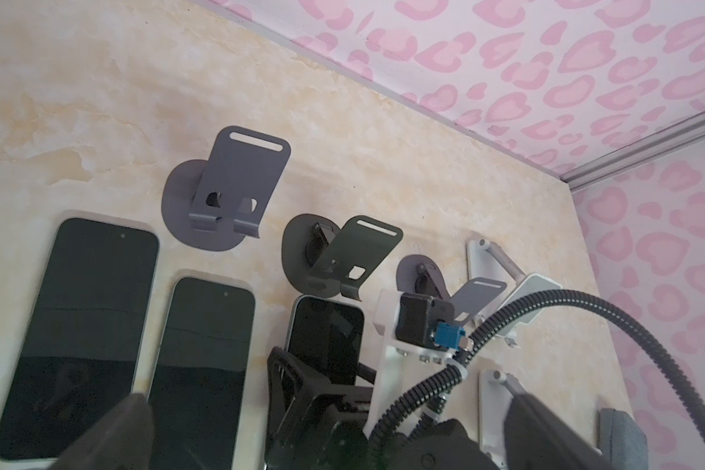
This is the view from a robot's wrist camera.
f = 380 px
depth to the stand near 362,250 (centimetres):
33.7
the stand near 362,250 L/R:
right
gripper advance to level with the phone near 325,347 (centimetres):
19.6
